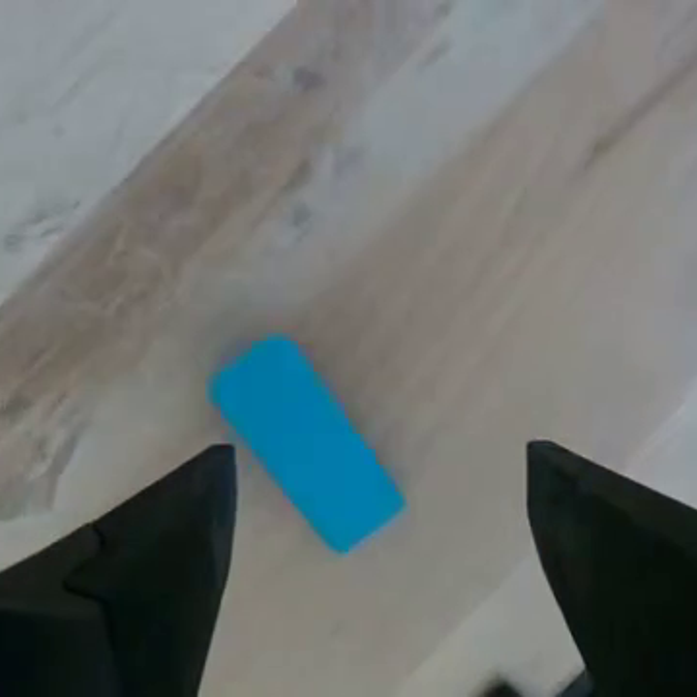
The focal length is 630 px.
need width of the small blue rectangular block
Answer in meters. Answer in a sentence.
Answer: It's about 0.023 m across.
